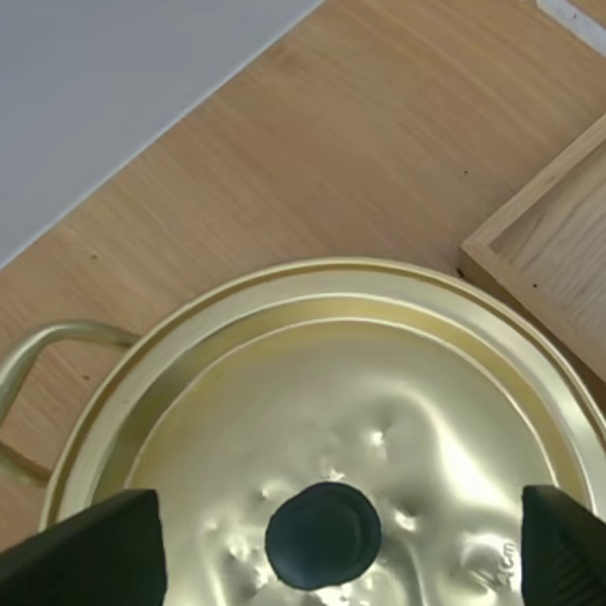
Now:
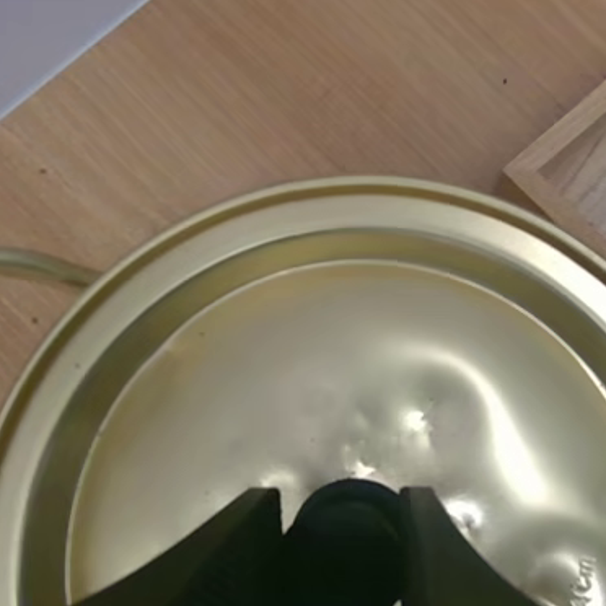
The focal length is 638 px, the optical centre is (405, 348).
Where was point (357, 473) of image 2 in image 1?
[331, 477]
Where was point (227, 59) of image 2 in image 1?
[241, 163]
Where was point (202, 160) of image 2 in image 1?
[221, 244]
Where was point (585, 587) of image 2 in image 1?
[508, 564]
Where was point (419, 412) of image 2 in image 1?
[379, 433]
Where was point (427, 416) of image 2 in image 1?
[385, 435]
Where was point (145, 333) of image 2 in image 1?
[176, 378]
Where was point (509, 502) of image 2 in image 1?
[450, 499]
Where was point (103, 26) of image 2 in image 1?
[143, 141]
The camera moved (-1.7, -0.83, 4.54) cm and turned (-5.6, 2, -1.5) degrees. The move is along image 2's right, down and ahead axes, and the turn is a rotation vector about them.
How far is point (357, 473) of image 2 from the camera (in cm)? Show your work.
In image 1: (331, 477)
Lens distortion: small
Without the rotation = (331, 477) rotated by (5.6, -2, 1.5) degrees = (307, 411)
Shift in y = 411 - 473 = -62 px
Pixels from centre = 411 - 348 = 63 px
Depth = (focal length · move down - pixels from centre · move ahead) / shift = (638 · (-0.83) - 63 · 4.54) / (-62) = (-529.54 - 286.02) / (-62) = -815.56 / (-62) = 13.2 cm
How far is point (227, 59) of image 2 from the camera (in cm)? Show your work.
In image 1: (241, 163)
Lens distortion: small
Without the rotation = (241, 163) rotated by (5.6, -2, 1.5) degrees = (217, 86)
Shift in y = 86 - 59 = 27 px
Pixels from centre = 86 - 348 = -262 px
Depth = (focal length · move down - pixels from centre · move ahead) / shift = (638 · (-0.83) - (-262) · 4.54) / 27 = (-529.54 - (-1189.48)) / 27 = 659.94 / 27 = 24.4 cm
